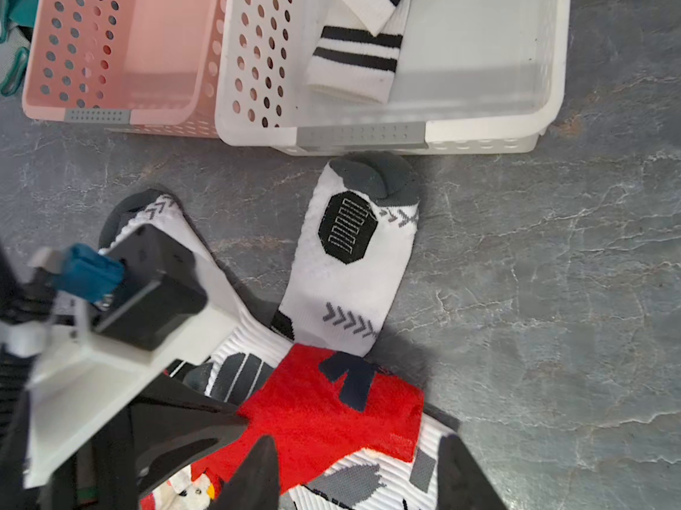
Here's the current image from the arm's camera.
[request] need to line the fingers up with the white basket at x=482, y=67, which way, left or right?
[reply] right
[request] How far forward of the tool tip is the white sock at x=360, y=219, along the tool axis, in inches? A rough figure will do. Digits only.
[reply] 8
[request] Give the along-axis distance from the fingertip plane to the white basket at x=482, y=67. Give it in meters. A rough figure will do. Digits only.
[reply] 0.24
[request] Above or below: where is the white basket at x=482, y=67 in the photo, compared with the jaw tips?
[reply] above
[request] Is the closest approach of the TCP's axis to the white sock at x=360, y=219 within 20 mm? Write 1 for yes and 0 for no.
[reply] 0
